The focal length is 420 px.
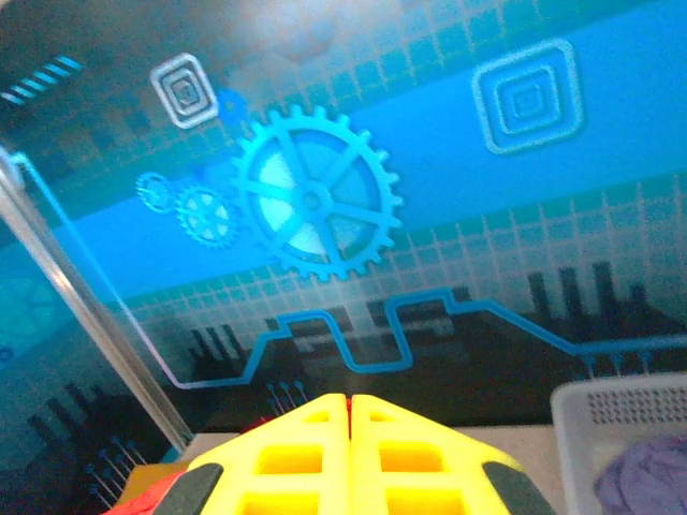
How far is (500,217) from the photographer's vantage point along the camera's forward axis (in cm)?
58.3

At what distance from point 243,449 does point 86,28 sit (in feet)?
2.53

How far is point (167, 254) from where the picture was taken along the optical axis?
2.651 feet

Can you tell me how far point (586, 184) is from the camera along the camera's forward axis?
20.78 inches

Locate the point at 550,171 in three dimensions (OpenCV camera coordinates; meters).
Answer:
(0.262, -0.116, 0.534)

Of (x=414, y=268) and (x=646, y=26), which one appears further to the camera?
(x=414, y=268)

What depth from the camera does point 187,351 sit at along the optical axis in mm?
931

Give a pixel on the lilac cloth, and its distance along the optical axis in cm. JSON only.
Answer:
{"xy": [644, 477], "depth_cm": 55.5}

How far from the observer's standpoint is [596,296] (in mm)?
595

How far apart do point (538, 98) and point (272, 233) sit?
440 mm

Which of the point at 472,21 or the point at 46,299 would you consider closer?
the point at 472,21

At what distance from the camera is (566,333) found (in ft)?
2.09

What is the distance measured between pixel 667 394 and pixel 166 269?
33.90 inches

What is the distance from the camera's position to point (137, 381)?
1.00 m

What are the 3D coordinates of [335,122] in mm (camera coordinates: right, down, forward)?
(-14, -195, 590)

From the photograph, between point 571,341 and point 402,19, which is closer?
point 402,19

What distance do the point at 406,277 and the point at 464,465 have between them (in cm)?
61.8

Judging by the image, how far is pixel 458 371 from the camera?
73.2 cm
